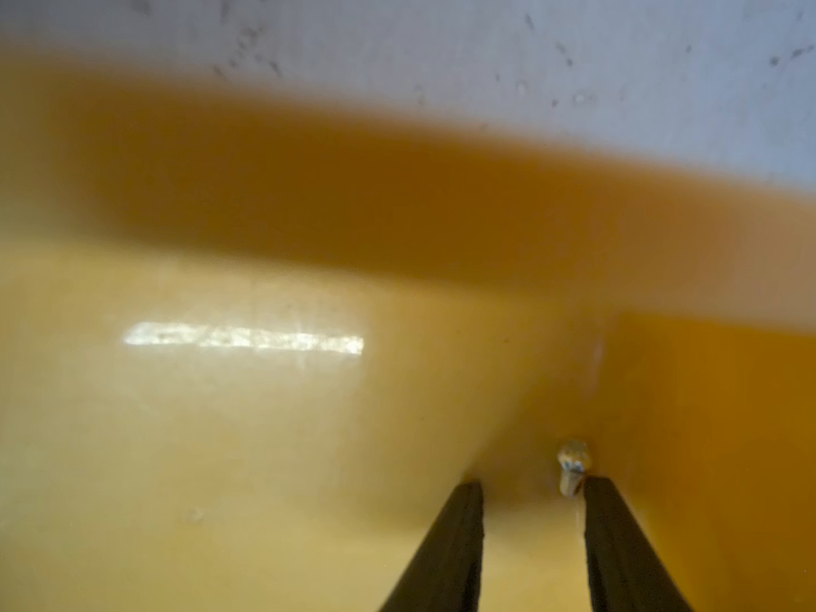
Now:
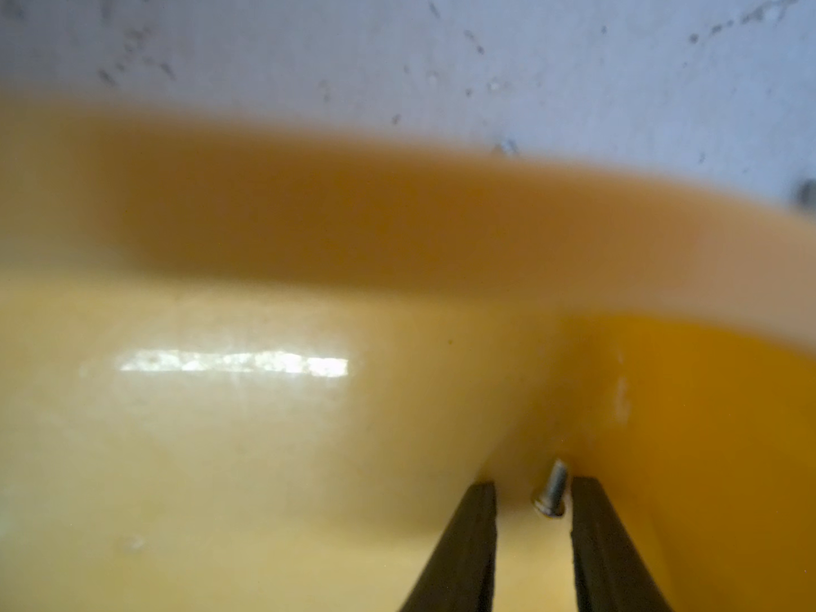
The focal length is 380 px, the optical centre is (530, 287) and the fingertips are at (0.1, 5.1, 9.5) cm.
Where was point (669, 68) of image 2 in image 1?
[747, 89]
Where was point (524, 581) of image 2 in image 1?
[558, 581]
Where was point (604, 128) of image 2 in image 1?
[680, 142]
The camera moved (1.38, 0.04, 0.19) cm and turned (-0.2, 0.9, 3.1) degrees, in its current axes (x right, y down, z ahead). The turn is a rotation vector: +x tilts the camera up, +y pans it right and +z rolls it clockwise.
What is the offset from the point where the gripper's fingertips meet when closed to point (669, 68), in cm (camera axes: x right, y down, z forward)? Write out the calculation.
Match in image 1: (747, 89)
Lens distortion: small
Corrected for the turn = (747, 89) rotated by (0.2, -0.9, -3.1) degrees = (729, 78)
Disparity in x = 729 - 669 = 60 px
Pixels from centre = 729 - 530 = 199 px
Depth = (focal length * move right - pixels from centre * move ahead) / disparity = (380 * 1.38 - 199 * 0.19) / 60 = (524.4 - 37.81) / 60 = 486.59 / 60 = 8.1 cm
Right of the camera ≈ 3.0 cm
Down from the camera ≈ -4.4 cm
From the fingertips = (right, down, depth) - fingertips = (3.0, -4.4, 8.1) - (0.1, 5.1, 9.5) = (2.9, -9.5, -1.4) cm
Between the fingers? no
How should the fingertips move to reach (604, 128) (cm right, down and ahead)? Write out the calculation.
Match in image 1: (680, 142)
Lens distortion: small
Corrected for the turn = (680, 142) rotated by (0.2, -0.9, -3.1) degrees = (665, 134)
Disparity in x = 665 - 604 = 61 px
Pixels from centre = 665 - 530 = 135 px
Depth = (focal length * move right - pixels from centre * move ahead) / disparity = (380 * 1.38 - 135 * 0.19) / 61 = (524.4 - 25.65) / 61 = 498.75 / 61 = 8.2 cm
Right of the camera ≈ 1.6 cm
Down from the camera ≈ -3.2 cm
From the fingertips = (right, down, depth) - fingertips = (1.6, -3.2, 8.2) - (0.1, 5.1, 9.5) = (1.5, -8.3, -1.3) cm
Between the fingers? no
